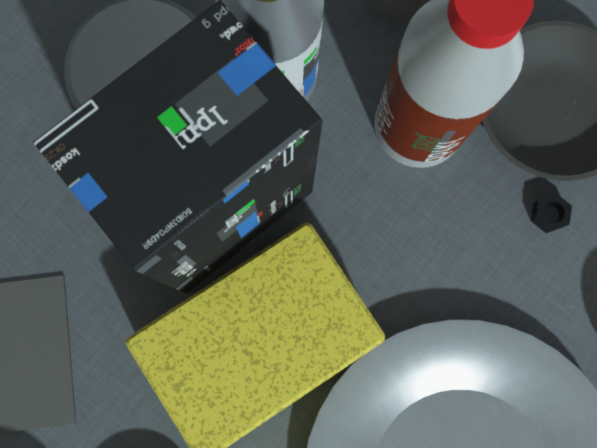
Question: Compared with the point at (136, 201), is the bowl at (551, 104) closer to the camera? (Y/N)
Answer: N

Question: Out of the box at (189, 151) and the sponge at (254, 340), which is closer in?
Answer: The box

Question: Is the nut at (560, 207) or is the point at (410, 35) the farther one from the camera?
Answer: The nut at (560, 207)

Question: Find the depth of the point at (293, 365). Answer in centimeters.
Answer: 39.1 centimetres

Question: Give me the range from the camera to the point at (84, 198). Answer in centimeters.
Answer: 29.3 centimetres

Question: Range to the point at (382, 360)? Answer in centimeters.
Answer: 41.9 centimetres

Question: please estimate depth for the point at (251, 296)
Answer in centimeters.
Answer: 39.6 centimetres

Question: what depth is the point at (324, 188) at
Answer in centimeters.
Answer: 44.7 centimetres

